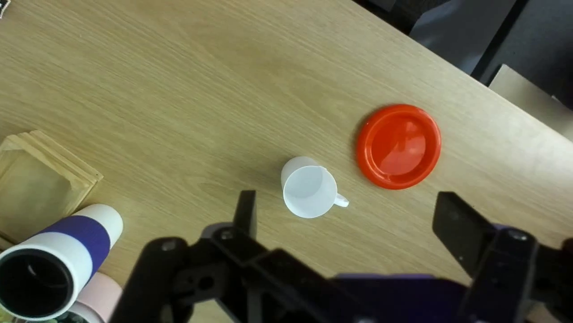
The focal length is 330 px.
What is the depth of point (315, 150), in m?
0.51
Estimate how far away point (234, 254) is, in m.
0.10
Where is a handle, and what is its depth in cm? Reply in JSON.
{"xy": [341, 201], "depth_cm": 45.4}
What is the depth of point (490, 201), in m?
0.56
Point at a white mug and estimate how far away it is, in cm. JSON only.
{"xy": [311, 195], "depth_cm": 44.5}
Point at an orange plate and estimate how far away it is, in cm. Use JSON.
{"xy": [399, 145], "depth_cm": 52.0}
